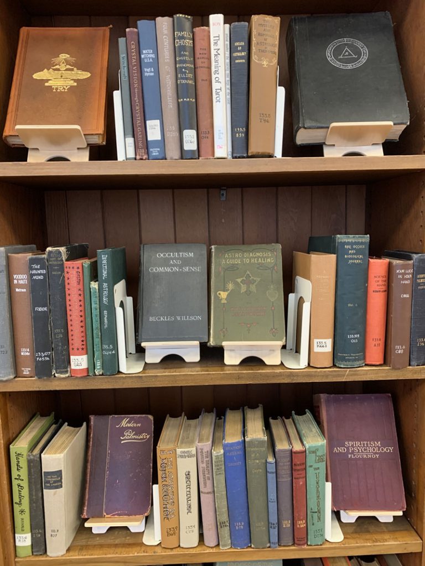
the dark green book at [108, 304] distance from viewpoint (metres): 0.85
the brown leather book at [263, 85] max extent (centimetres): 21
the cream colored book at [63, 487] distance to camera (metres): 0.89
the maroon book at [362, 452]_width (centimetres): 12
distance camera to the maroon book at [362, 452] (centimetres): 95
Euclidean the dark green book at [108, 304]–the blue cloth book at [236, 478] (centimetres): 35
